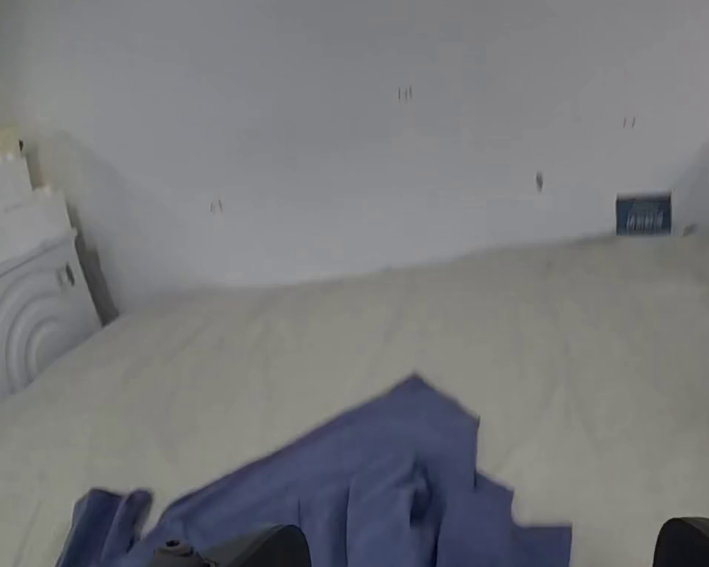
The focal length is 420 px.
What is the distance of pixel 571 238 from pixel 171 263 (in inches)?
51.63

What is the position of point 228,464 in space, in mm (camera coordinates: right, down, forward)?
(-174, 223, 510)

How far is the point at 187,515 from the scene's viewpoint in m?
0.43

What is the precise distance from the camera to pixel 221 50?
1.18 metres

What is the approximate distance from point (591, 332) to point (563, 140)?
0.67 meters

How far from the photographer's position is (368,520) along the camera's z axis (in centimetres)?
36.6

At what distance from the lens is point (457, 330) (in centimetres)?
70.5

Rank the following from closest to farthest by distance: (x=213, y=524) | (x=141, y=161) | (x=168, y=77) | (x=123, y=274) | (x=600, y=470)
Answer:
(x=600, y=470) → (x=213, y=524) → (x=168, y=77) → (x=141, y=161) → (x=123, y=274)

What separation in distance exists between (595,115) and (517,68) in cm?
24.9

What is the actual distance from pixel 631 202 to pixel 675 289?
1.630ft

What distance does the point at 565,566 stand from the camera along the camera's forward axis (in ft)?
0.84

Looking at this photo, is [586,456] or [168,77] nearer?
[586,456]

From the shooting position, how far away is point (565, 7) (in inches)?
34.95

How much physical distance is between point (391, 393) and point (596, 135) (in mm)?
915

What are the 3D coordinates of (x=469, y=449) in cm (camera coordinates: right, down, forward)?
(11.7, 17.8, 41.8)

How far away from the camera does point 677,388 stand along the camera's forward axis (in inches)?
15.59

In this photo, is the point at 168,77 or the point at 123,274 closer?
the point at 168,77

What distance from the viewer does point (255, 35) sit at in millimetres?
1136

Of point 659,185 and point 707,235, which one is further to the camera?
point 659,185

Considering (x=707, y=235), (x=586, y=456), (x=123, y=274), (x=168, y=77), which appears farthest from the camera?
(x=123, y=274)

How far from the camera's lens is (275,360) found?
76.5 cm

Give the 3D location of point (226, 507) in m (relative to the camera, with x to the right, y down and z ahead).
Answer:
(-0.159, 0.240, 0.430)

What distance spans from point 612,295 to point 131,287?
5.259ft
